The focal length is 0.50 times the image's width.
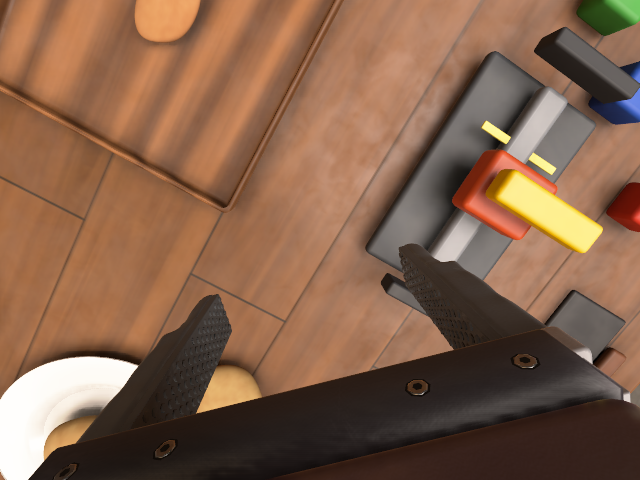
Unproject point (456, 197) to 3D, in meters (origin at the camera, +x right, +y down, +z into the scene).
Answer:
(0.130, -0.041, 0.317)

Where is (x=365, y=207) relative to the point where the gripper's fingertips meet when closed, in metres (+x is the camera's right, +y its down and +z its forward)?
(0.056, -0.065, 0.201)

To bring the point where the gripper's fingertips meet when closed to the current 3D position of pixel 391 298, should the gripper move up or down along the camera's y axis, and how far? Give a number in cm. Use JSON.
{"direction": "down", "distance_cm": 4.5}

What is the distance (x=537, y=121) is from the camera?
0.318 m

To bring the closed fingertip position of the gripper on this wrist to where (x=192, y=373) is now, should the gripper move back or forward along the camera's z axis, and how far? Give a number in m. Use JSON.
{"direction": "back", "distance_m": 0.051}

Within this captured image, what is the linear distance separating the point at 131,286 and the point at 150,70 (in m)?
0.242

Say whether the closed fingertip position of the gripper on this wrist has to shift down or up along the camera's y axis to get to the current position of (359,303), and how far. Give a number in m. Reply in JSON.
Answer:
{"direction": "down", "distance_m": 0.052}

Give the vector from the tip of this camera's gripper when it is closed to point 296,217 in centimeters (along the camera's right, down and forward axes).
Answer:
(-2.4, -5.4, 20.2)

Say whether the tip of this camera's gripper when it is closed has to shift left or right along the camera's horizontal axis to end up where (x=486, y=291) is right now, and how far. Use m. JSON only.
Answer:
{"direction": "right", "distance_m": 0.059}

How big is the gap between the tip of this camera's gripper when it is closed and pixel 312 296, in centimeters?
23.0

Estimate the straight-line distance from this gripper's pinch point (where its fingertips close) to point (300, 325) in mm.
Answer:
250

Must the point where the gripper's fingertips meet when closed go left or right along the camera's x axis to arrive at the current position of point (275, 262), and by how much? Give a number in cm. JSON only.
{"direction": "left", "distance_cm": 5.0}

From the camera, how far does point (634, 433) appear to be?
0.044 metres

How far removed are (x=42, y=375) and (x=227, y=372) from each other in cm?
22.6

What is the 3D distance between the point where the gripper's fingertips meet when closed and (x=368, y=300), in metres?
0.244

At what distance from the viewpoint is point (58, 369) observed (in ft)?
1.326

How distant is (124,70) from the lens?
33.7 cm

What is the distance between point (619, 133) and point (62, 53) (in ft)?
1.964

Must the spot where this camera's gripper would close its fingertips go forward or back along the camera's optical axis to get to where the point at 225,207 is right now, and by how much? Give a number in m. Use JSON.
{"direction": "forward", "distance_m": 0.174}

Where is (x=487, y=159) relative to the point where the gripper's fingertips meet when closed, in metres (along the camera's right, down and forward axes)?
(0.155, -0.100, 0.116)
